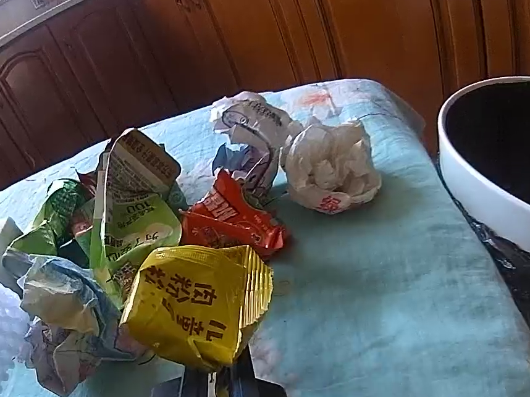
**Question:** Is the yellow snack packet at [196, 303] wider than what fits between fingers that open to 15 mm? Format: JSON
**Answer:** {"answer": true}

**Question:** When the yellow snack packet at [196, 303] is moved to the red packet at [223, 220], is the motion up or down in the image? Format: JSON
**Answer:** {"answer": "up"}

